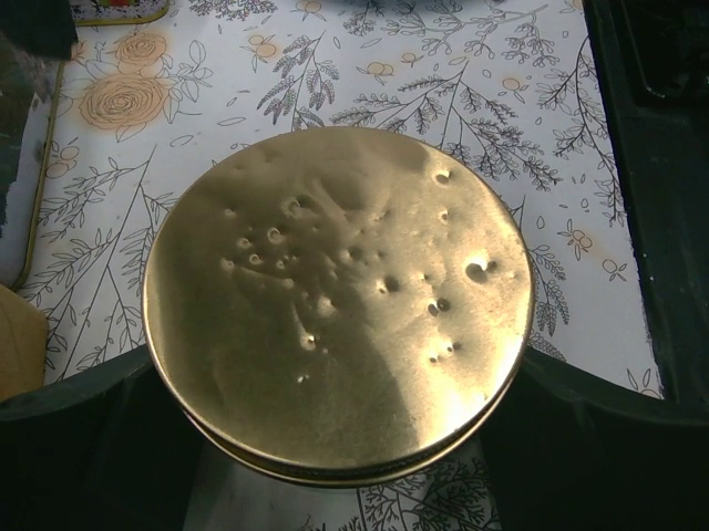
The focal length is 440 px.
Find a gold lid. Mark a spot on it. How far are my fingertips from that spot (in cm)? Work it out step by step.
Where the fingertips would meet: pixel (341, 322), depth: about 14.9 cm
Gold lid: pixel (338, 287), depth: about 8.7 cm
Forward = object depth - fingertip depth = 8.7 - 14.9 = -6.2 cm
Right of the fingertips: about 0.0 cm
Down from the fingertips: about -1.5 cm
Total distance = sqrt(forward^2 + right^2 + down^2) = sqrt((-6.2)^2 + 0.0^2 + (-1.5)^2) = 6.4 cm
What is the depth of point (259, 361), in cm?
8.0
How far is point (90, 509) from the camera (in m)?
0.073
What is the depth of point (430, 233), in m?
0.093
